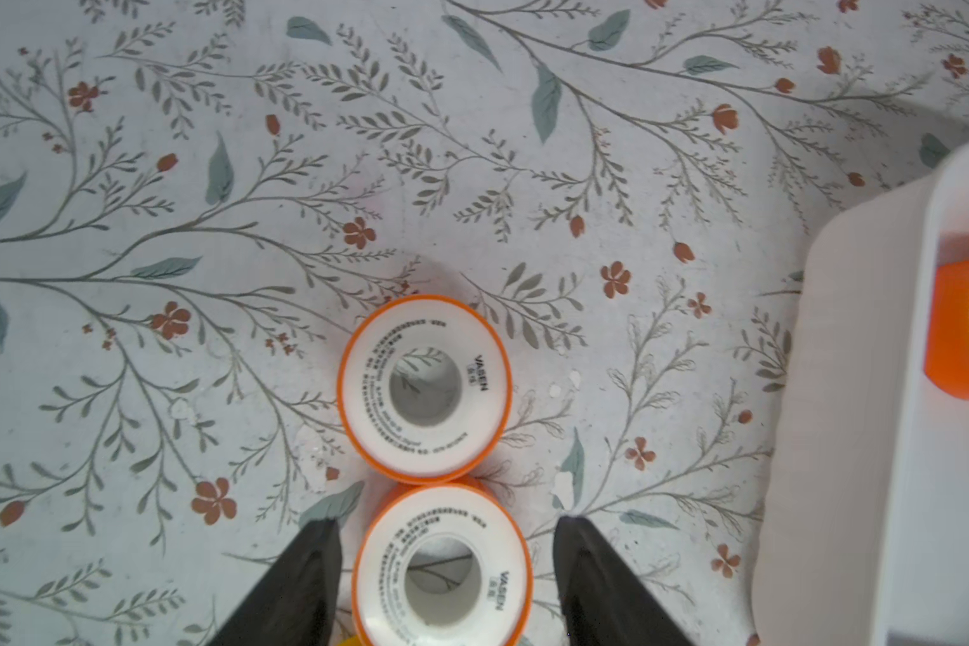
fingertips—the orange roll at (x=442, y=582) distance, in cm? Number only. 11.2
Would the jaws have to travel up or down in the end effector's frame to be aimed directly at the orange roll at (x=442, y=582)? down
